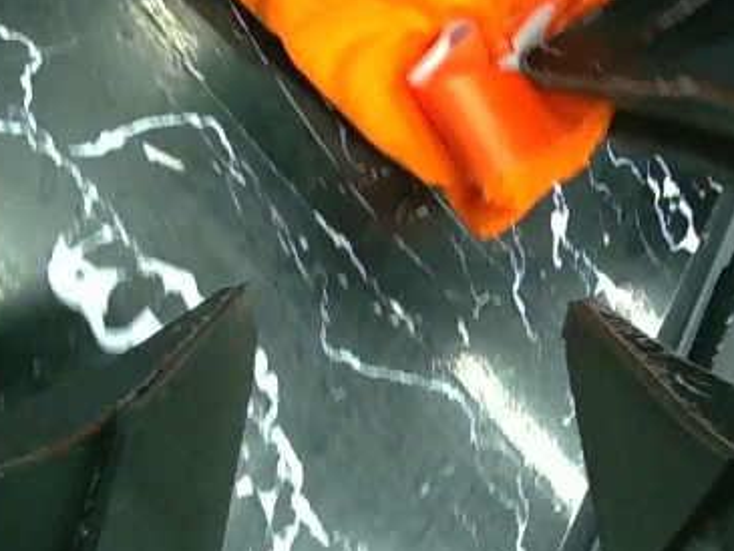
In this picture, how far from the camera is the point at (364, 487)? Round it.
Along the camera's viewing axis, the point at (364, 487) is 9 in out.
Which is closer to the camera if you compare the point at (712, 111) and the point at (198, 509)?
In the depth comparison of the point at (712, 111) and the point at (198, 509), the closer one is the point at (198, 509).
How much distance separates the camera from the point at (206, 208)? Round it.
The point at (206, 208) appears at a camera distance of 8 in.
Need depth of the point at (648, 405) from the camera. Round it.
The z-distance from the camera to the point at (648, 405) is 4 in.
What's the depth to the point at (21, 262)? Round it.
Seen from the camera, the point at (21, 262) lies at a depth of 7 in.
